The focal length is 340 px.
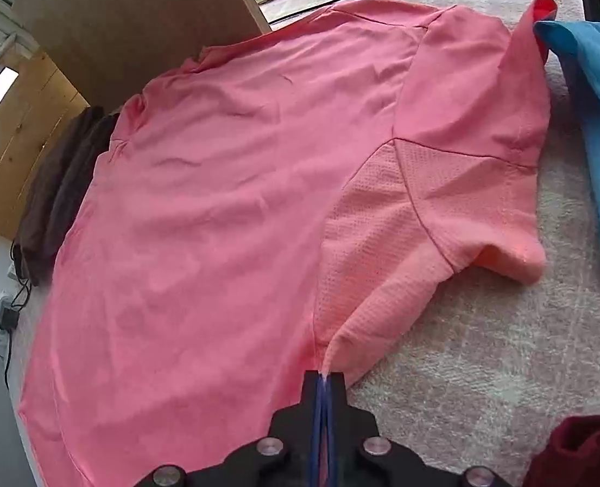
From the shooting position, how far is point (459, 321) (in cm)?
12.3

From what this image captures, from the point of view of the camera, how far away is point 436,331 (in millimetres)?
126

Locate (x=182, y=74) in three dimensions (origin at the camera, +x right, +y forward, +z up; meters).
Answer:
(-0.154, 0.378, 0.224)

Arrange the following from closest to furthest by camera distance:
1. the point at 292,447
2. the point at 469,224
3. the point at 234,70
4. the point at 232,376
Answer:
the point at 292,447, the point at 469,224, the point at 232,376, the point at 234,70

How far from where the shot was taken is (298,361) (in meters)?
0.147

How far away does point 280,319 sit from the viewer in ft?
0.540

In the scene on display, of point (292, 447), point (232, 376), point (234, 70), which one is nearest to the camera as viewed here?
point (292, 447)

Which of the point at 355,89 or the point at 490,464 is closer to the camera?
the point at 490,464

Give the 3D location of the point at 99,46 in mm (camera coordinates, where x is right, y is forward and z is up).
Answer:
(-336, 414, 344)

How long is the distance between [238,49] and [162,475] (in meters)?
0.383

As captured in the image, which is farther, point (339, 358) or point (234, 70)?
point (234, 70)

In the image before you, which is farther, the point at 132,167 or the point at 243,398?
the point at 132,167

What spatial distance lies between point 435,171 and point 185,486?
0.148 meters

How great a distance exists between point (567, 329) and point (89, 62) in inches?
28.26

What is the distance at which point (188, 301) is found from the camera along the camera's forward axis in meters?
0.202

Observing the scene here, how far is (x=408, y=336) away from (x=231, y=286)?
10.5 centimetres

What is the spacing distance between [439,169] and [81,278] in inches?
13.66

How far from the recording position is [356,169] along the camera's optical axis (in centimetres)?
17.7

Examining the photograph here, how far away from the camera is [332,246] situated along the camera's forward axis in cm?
15.2

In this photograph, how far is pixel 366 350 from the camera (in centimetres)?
12.7

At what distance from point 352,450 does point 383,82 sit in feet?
0.688

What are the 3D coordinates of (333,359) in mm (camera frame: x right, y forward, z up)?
(13, 128, -47)

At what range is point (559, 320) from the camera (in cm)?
10.1
